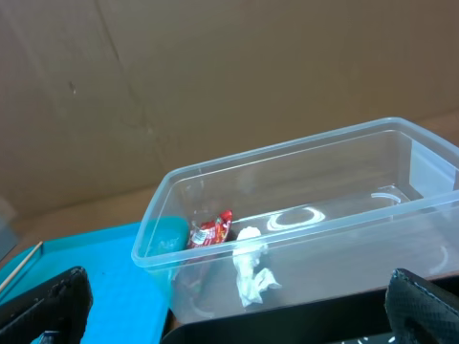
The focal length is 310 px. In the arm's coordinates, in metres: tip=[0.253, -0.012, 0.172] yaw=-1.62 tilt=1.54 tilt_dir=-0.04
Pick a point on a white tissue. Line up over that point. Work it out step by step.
White tissue: pixel (253, 283)
Going straight down, the gripper lands: below the picture
Error right in the picture ≈ -0.023 m
Error up in the picture ≈ 0.142 m
Picture right, in the arm's axes = (cos(yaw), sin(yaw)) = (cos(-1.62), sin(-1.62)) = (-0.049, -0.999)
Picture up, in the arm's axes = (-sin(yaw), cos(yaw)) = (0.999, -0.049)
Move = error right × picture right + error up × picture up = -0.023 × (-0.049, -0.999) + 0.142 × (0.999, -0.049) = (0.143, 0.016) m
Target = tip + move = (0.253, -0.012) + (0.143, 0.016) = (0.396, 0.004) m
Distance to move = √(0.143² + 0.016²) = 0.144 m
Already lined up (within 0.02 m)? 0.144 ≥ 0.02, so no
